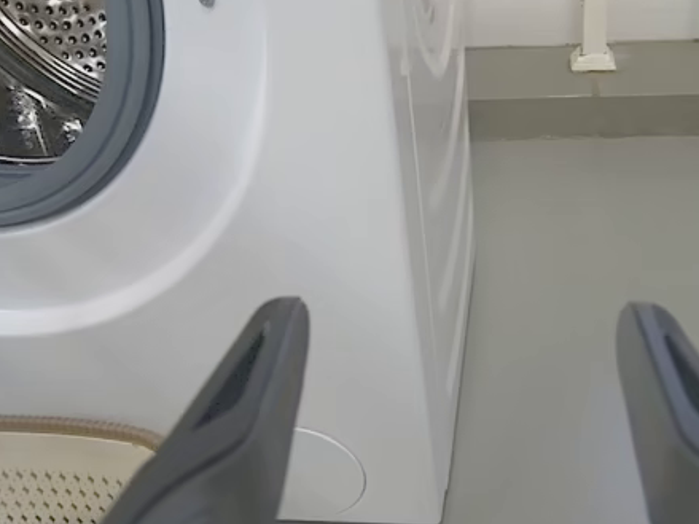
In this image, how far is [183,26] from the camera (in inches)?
16.84

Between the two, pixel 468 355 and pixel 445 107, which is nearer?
pixel 445 107

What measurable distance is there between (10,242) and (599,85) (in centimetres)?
87.7

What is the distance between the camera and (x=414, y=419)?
1.781 feet

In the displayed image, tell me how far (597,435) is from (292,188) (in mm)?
397

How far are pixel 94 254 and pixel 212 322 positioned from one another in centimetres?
9.0

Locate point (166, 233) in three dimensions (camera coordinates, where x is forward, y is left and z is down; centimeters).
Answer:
(51.1, 11.4, -1.9)

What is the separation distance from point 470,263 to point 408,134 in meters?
0.420

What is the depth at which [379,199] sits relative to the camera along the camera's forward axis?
44.5 cm

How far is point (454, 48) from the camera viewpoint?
2.349 ft

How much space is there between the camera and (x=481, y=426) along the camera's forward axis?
0.716m

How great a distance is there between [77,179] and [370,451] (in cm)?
26.9

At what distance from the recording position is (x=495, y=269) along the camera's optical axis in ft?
3.007

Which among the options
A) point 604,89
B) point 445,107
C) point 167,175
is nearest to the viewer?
point 167,175

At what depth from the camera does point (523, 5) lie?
122.2 centimetres

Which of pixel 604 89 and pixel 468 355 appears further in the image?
pixel 604 89

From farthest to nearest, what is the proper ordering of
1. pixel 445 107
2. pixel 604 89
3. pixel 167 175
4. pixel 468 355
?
1. pixel 604 89
2. pixel 468 355
3. pixel 445 107
4. pixel 167 175

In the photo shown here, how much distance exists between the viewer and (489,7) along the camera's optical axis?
123.3cm

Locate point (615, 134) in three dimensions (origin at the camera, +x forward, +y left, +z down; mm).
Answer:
(1134, -401, -190)

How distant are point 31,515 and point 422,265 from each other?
0.377 metres

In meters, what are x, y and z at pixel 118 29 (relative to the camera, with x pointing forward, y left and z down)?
(0.432, 0.124, -0.126)

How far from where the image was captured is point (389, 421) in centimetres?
54.8

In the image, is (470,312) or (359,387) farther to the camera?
(470,312)
